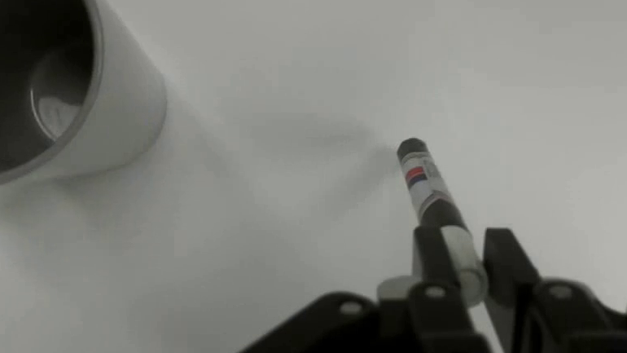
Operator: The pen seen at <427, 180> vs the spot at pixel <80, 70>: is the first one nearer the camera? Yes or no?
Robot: Yes.
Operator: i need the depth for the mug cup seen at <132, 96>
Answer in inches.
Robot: Approximately 9.2 inches.
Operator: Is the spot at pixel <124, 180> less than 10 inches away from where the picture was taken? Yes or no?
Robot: No.
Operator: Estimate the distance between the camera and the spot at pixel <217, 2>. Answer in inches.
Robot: Approximately 12.7 inches.
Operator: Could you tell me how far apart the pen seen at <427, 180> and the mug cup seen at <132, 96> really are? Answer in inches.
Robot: Approximately 4.5 inches.
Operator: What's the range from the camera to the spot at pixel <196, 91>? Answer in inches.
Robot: Approximately 12.7 inches.
